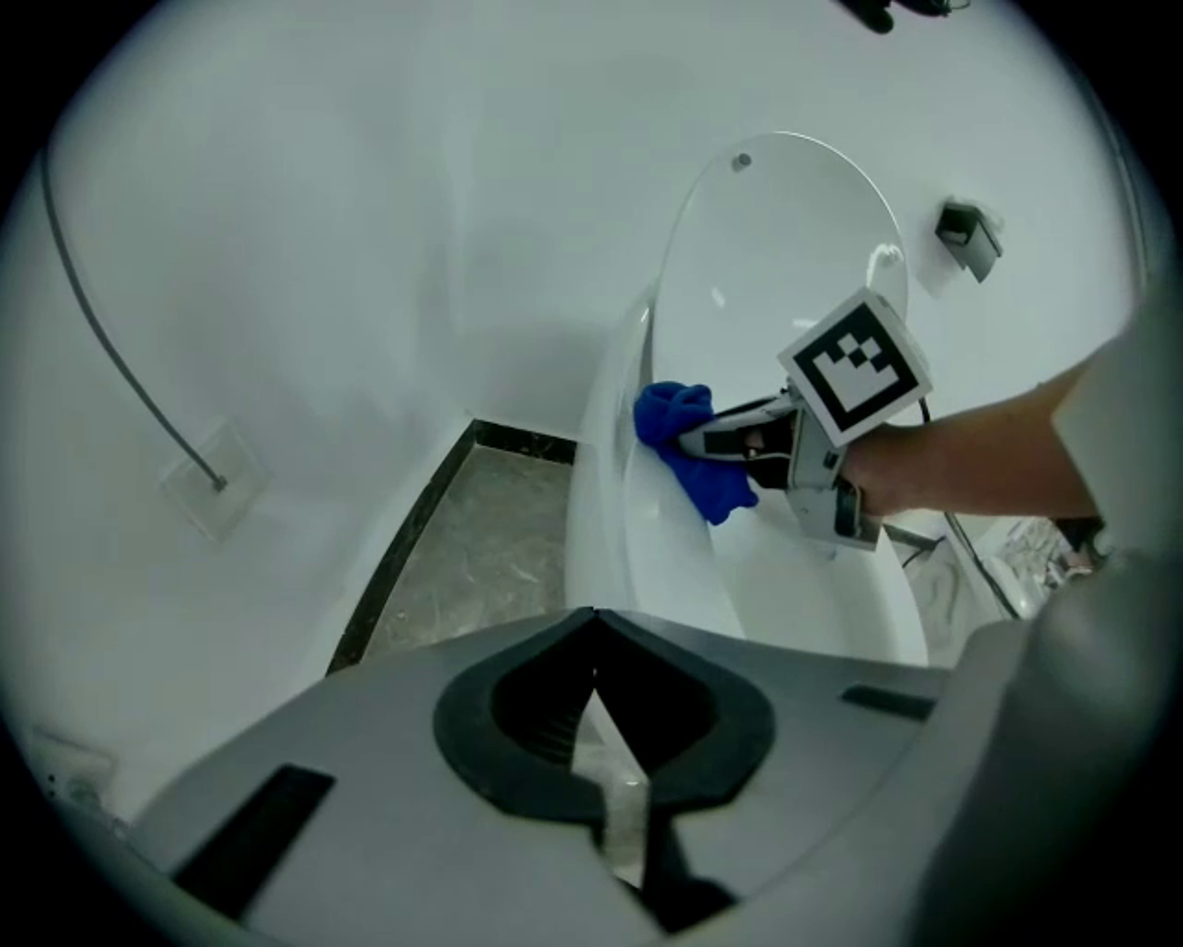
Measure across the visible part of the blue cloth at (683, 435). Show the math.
Real span ≈ 13.4 cm
Edge pixels: (660, 384), (722, 521)
Span in pixels = √((722 − 660)² + (521 − 384)²) = 150 px
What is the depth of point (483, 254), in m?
0.49
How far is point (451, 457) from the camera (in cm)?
67.3
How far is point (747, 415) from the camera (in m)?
0.18
